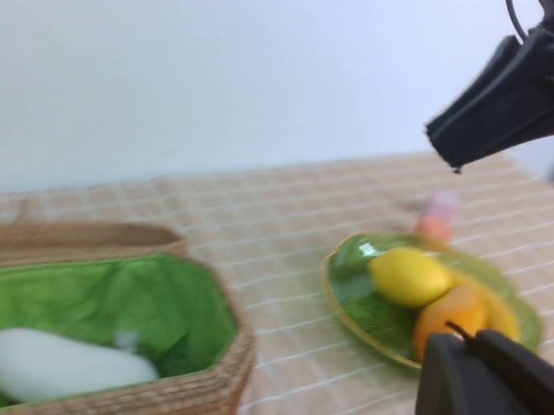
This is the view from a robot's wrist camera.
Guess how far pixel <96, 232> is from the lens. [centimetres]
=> 64.3 centimetres.
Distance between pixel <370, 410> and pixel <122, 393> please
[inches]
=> 11.6 inches.
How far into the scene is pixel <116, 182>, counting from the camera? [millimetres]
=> 842 millimetres.
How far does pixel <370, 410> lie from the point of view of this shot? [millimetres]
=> 580 millimetres.
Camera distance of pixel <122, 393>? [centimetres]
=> 37.0 centimetres.
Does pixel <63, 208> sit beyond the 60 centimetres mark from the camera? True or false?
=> True.
